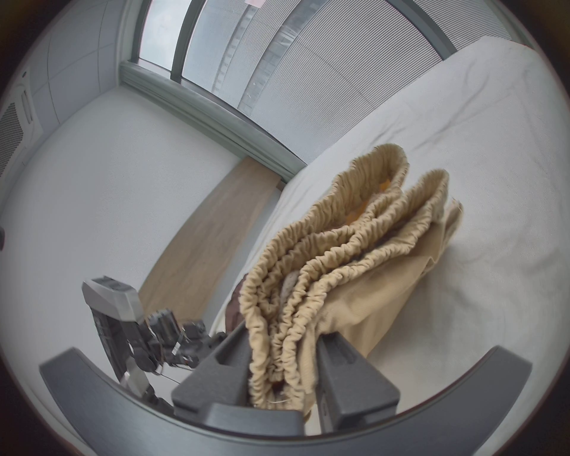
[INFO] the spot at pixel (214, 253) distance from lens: 933 mm
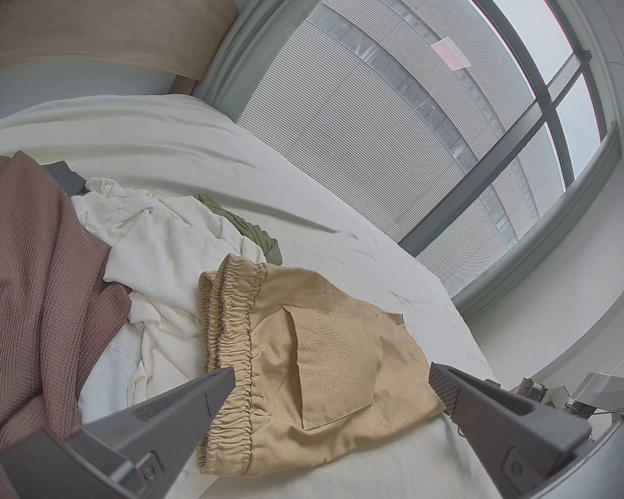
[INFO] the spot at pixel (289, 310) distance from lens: 200 mm
